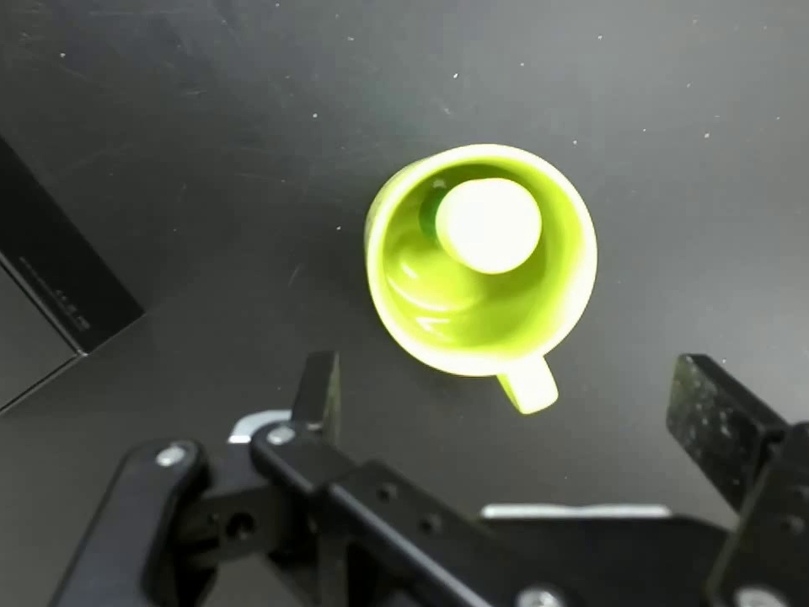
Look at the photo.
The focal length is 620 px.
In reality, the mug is 3.5 inches wide.
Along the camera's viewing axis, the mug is 11.6 inches out.
